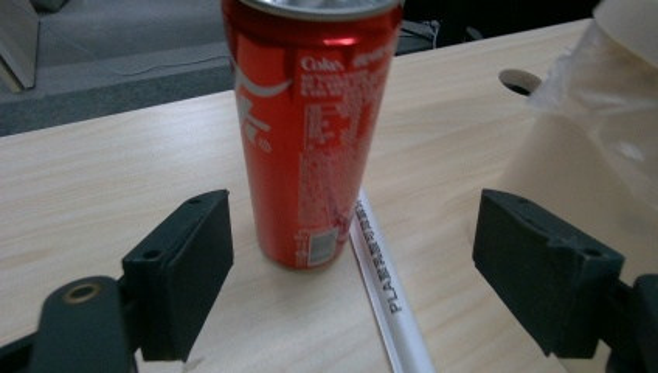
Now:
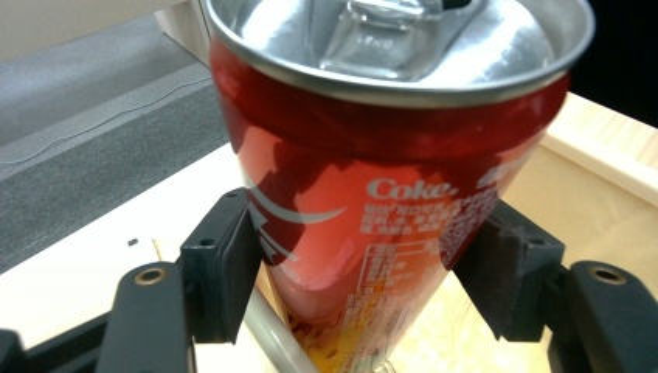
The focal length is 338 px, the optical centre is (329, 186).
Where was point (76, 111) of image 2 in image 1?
[182, 44]
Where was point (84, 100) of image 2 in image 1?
[191, 37]
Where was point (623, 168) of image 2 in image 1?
out of view
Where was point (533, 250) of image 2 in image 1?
moved
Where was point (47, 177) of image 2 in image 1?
[145, 94]
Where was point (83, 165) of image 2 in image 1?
[177, 92]
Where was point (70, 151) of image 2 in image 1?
[169, 77]
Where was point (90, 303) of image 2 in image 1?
hidden
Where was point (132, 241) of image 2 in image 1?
hidden
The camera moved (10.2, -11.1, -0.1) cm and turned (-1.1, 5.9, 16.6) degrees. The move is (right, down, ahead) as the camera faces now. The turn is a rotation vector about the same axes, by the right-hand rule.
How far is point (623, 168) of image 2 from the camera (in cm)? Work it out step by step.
Same point in image 1: out of view, so can't triangulate
Depth ≈ 14.0 cm
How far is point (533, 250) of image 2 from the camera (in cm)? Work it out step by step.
Same point in image 1: it moved, so can't triangulate
Depth ≈ 6.8 cm
